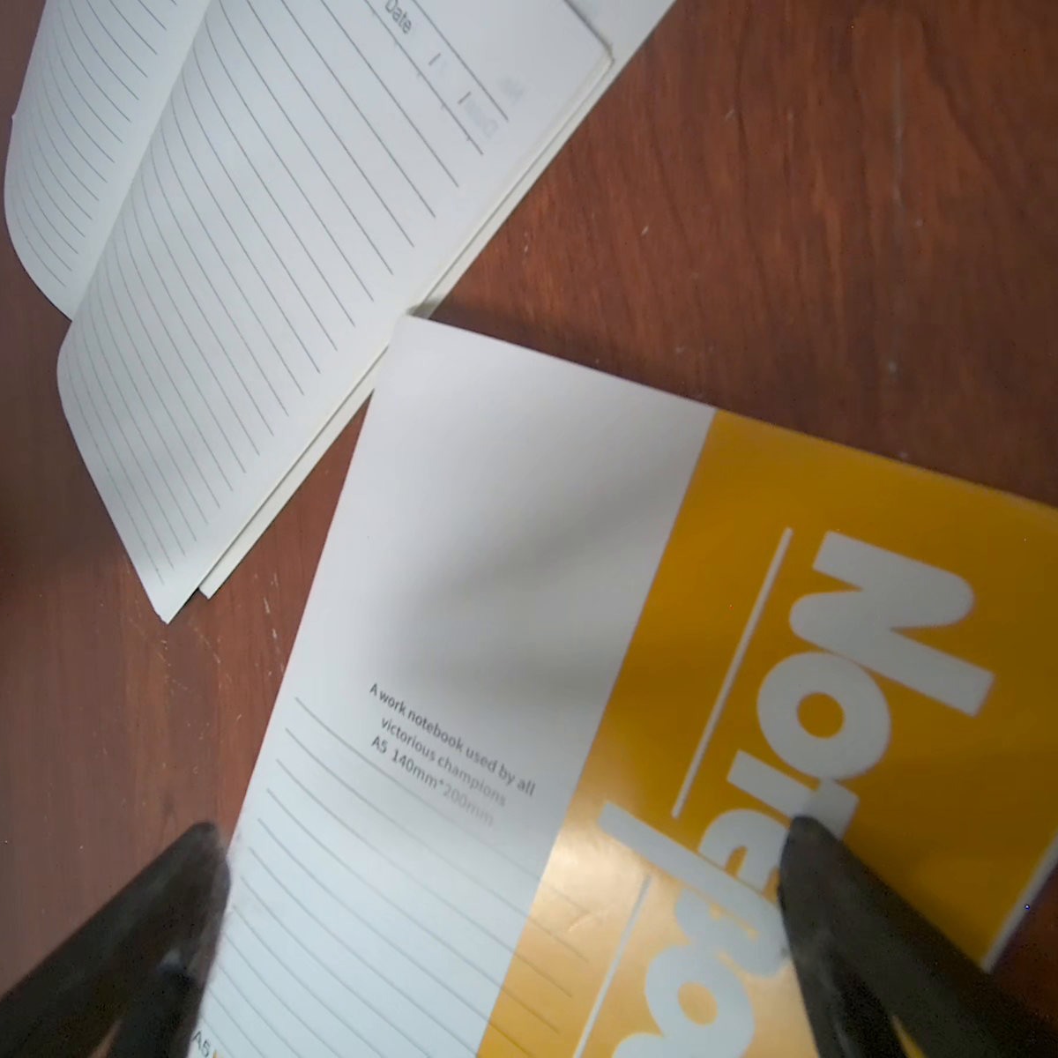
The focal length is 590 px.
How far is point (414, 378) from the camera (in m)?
0.140
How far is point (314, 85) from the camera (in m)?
0.155
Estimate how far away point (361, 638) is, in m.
0.151
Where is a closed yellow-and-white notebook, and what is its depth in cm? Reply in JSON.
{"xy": [605, 595], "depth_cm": 11.5}
